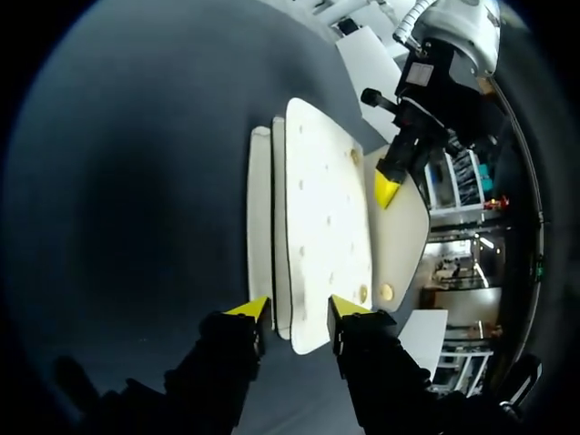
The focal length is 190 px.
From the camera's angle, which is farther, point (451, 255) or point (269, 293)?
point (451, 255)

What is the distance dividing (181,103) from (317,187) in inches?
5.71

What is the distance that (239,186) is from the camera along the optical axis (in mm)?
166

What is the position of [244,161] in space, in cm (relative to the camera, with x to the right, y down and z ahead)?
(-4.3, -5.2, 17.2)

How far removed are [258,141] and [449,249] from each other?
4064 mm

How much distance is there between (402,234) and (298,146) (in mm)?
133

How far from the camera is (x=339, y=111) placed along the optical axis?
1.063 ft

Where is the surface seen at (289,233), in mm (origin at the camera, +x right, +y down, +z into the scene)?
(-1, 10, 123)

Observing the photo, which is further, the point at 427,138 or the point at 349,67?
the point at 349,67

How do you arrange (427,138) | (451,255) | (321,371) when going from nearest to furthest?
(427,138)
(321,371)
(451,255)

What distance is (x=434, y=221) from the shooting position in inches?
79.12

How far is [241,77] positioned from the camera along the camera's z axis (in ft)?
0.591

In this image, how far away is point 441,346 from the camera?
29.5cm

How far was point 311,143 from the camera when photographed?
15.2cm

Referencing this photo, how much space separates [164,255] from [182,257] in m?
0.014

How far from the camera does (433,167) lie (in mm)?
2059

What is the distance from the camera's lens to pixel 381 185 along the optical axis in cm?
19.0

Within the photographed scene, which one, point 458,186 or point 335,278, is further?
point 458,186

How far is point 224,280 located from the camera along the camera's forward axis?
5.63 inches

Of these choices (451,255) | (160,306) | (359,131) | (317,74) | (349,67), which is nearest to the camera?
(160,306)

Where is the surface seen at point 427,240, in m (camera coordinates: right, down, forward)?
(0.125, 0.020, 0.143)

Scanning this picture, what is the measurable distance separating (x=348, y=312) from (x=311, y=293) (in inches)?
1.78

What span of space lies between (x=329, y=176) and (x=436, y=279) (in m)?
4.162
